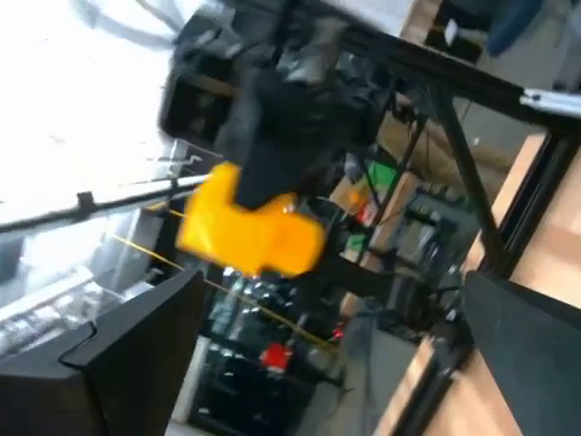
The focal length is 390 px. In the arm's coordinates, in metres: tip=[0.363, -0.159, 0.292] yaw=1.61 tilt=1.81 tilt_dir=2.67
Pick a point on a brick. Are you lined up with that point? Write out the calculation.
Brick: at (246, 224)
Where the gripper would land if it went straight down: right of the image
Error right in the image: about 0.012 m, after correcting for the viewing angle (in raw pixels, the point is left of the landing spot)
Error up in the image: about 0.056 m
Image right, in the arm's axes = (cos(yaw), sin(yaw)) = (cos(1.61), sin(1.61)) = (-0.039, 0.999)
Image up, in the arm's axes = (-sin(yaw), cos(yaw)) = (-0.999, -0.039)
Move = error right * image right + error up * image up = 0.012 * (-0.039, 0.999) + 0.056 * (-0.999, -0.039) = (-0.056, 0.010) m
Target = tip + move = (0.363, -0.159) + (-0.056, 0.010) = (0.307, -0.149) m
Distance to move = sqrt((-0.056)^2 + 0.010^2) = 0.057 m
Lined up (within 0.02 m)? 0.057 >= 0.02, so no
